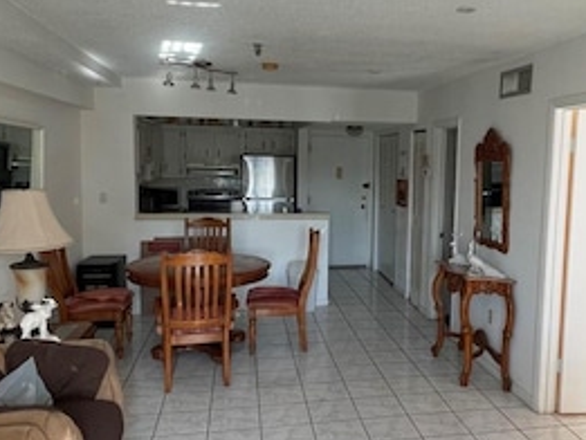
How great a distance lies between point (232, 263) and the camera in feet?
14.8

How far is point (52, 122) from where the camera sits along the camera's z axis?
5033 mm

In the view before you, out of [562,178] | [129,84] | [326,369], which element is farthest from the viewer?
[129,84]

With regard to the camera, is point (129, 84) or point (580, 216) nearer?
point (580, 216)

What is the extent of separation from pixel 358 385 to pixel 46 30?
9.82 ft

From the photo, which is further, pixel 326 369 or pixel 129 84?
pixel 129 84

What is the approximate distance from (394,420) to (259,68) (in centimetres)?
303

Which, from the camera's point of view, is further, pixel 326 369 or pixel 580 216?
pixel 326 369

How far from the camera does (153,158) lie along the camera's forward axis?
7.97 meters

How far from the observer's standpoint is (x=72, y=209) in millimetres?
5682

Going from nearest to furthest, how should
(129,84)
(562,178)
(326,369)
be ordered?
(562,178), (326,369), (129,84)

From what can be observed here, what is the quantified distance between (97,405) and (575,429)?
271cm

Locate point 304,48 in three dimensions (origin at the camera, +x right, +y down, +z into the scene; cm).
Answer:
(11, -116, 394)

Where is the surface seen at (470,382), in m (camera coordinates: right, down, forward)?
(1.33, 1.19, 4.13)

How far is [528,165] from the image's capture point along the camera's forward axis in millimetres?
3674

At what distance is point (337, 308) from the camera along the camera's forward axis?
6.20 metres

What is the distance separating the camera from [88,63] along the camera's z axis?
455 cm

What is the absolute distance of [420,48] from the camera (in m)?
3.71

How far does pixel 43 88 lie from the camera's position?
4288 millimetres

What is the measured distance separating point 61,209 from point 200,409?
95.2 inches

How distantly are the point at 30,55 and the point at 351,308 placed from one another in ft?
12.5

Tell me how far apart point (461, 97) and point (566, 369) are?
2.42 meters

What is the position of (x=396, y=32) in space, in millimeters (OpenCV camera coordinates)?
(622, -1081, 3279)
